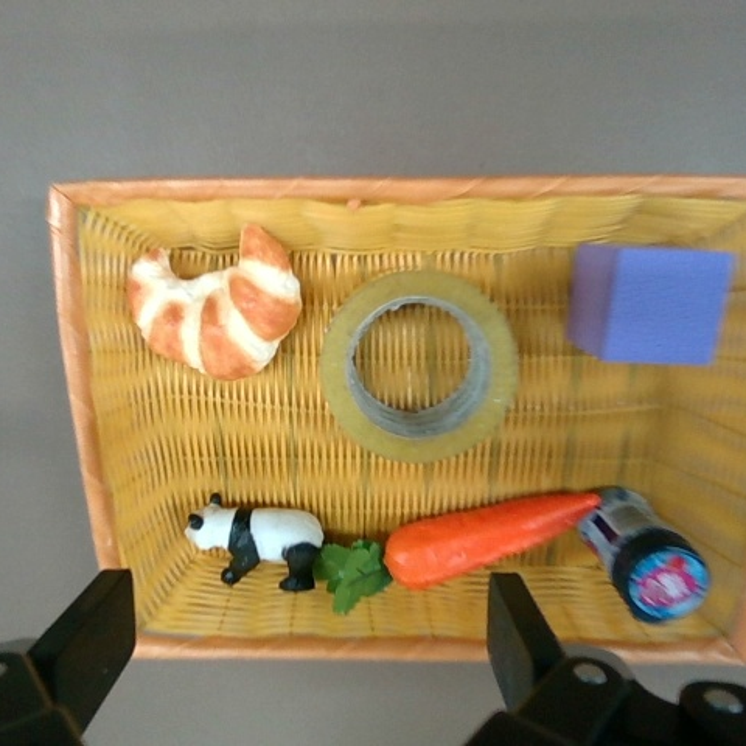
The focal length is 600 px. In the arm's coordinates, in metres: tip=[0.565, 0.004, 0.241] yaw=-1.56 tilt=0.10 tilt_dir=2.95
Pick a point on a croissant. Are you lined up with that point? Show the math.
Croissant: at (221, 322)
Spot straight below the gripper: (337, 427)
Error right in the picture ≈ -0.063 m
Error up in the picture ≈ 0.063 m
Picture right, in the arm's axes = (cos(yaw), sin(yaw)) = (cos(-1.56), sin(-1.56)) = (0.011, -1.000)
Picture up, in the arm's axes = (-sin(yaw), cos(yaw)) = (1.000, 0.011)
Move = error right · picture right + error up · picture up = -0.063 · (0.011, -1.000) + 0.063 · (1.000, 0.011) = (0.062, 0.064) m
Goal = tip + move = (0.565, 0.004) + (0.062, 0.064) = (0.627, 0.068) m
Length of the move = √(0.062² + 0.064²) = 0.089 m
Lined up (within 0.02 m)? 0.089 ≥ 0.02, so no
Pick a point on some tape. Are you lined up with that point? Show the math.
Tape: at (431, 434)
Spot straight below the gripper: (337, 427)
Error right in the picture ≈ 0.055 m
Error up in the picture ≈ -0.006 m
Picture right, in the arm's axes = (cos(yaw), sin(yaw)) = (cos(-1.56), sin(-1.56)) = (0.011, -1.000)
Picture up, in the arm's axes = (-sin(yaw), cos(yaw)) = (1.000, 0.011)
Move = error right · picture right + error up · picture up = 0.055 · (0.011, -1.000) + (-0.006) · (1.000, 0.011) = (-0.005, -0.055) m
Goal = tip + move = (0.565, 0.004) + (-0.005, -0.055) = (0.560, -0.051) m
Length of the move = √((-0.005)² + (-0.055)²) = 0.055 m
Lined up (within 0.02 m)? 0.055 ≥ 0.02, so no
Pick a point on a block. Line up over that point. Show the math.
Block: at (648, 303)
Spot straight below the gripper: (337, 427)
Error right in the picture ≈ 0.167 m
Error up in the picture ≈ 0.070 m
Picture right, in the arm's axes = (cos(yaw), sin(yaw)) = (cos(-1.56), sin(-1.56)) = (0.011, -1.000)
Picture up, in the arm's axes = (-sin(yaw), cos(yaw)) = (1.000, 0.011)
Move = error right · picture right + error up · picture up = 0.167 · (0.011, -1.000) + 0.070 · (1.000, 0.011) = (0.072, -0.166) m
Goal = tip + move = (0.565, 0.004) + (0.072, -0.166) = (0.637, -0.162) m
Length of the move = √(0.072² + (-0.166)²) = 0.181 m
Already lined up (within 0.02 m)? 0.181 ≥ 0.02, so no
